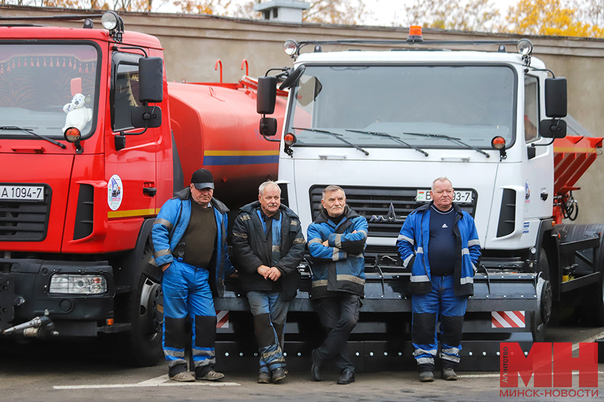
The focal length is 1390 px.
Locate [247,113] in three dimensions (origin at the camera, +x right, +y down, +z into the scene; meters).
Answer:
(-0.65, -1.04, 16.60)

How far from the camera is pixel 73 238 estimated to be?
1149 cm

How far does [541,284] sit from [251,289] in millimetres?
3324

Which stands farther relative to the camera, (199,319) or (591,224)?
(591,224)

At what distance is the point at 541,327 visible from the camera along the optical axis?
44.8 ft

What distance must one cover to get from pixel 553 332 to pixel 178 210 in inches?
294

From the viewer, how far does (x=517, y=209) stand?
1290 cm

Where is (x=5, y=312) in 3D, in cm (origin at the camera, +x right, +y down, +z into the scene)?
(-239, 90, 1123)

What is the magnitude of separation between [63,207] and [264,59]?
16169 mm

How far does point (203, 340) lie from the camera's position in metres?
11.9

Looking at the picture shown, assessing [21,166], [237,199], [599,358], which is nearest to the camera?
[21,166]

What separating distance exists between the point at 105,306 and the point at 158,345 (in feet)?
6.36

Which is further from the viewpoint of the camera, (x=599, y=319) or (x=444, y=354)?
(x=599, y=319)

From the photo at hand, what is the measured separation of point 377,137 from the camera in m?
13.5

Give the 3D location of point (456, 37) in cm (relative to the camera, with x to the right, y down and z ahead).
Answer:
(322, -343, 2907)

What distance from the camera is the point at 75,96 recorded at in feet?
38.7

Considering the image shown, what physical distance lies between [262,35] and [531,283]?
15.7 m

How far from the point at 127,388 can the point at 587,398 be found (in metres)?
3.68

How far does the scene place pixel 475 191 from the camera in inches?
513

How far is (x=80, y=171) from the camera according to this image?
1146 cm

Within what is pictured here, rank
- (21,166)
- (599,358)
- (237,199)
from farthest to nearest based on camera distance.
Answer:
(237,199), (599,358), (21,166)

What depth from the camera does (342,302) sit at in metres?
11.9

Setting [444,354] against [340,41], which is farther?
[340,41]
